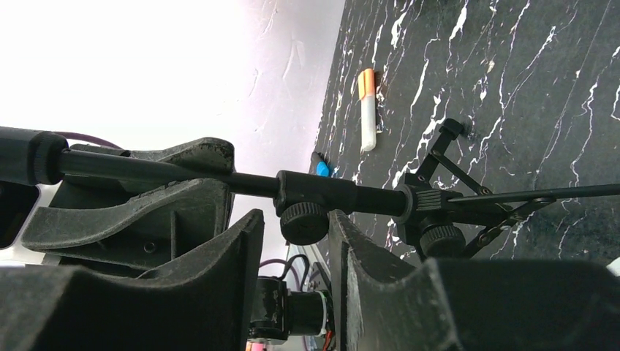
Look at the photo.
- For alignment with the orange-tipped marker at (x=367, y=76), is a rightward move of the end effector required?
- Yes.
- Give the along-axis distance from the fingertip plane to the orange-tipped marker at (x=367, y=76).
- Still 31 cm.
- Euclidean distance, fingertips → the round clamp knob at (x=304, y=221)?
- Looks like 1 cm.
